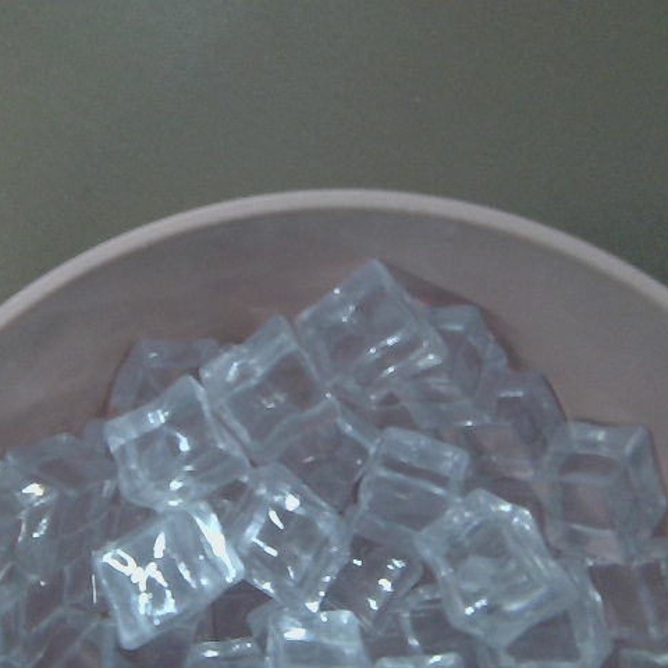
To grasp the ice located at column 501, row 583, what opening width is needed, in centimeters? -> 2.7 centimeters
